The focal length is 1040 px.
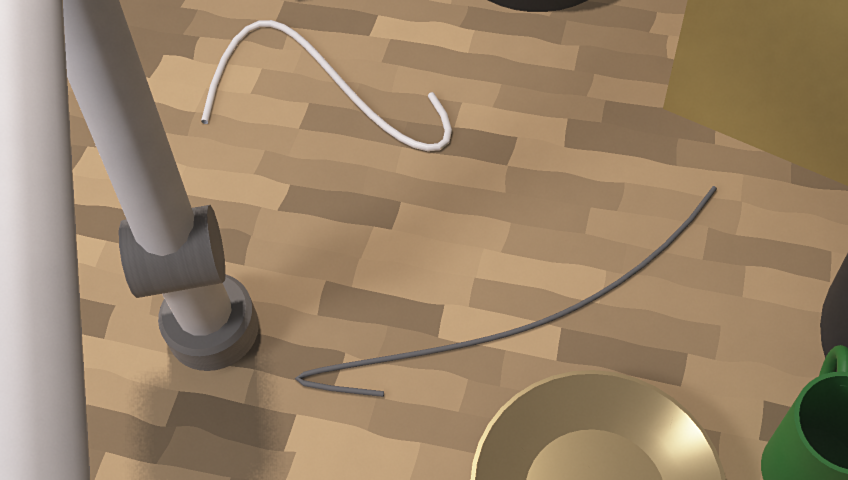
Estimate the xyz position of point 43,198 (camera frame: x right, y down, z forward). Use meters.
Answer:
(-0.143, -0.016, 0.391)

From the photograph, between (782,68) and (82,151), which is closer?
(782,68)

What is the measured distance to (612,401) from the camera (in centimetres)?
76.9

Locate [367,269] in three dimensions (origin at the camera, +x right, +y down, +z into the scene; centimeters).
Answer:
(-4.6, 2.4, 85.5)

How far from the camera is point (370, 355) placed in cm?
81.5

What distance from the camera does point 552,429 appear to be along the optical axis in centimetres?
76.8

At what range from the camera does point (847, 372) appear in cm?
68.4

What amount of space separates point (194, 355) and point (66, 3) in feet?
1.03

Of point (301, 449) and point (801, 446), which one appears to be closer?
point (801, 446)

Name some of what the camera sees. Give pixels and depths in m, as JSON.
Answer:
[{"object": "mug", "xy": [816, 426], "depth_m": 0.758}]

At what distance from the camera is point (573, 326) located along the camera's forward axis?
32.21 inches

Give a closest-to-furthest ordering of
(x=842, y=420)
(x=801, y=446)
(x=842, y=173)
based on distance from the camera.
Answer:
(x=801, y=446) → (x=842, y=420) → (x=842, y=173)

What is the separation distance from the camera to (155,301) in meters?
0.85

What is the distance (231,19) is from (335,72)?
130 millimetres

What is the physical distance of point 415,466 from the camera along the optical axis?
76.6 cm

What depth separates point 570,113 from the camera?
3.040ft

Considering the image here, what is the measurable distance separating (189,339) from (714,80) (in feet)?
1.55

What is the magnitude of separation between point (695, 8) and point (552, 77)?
17.0 centimetres
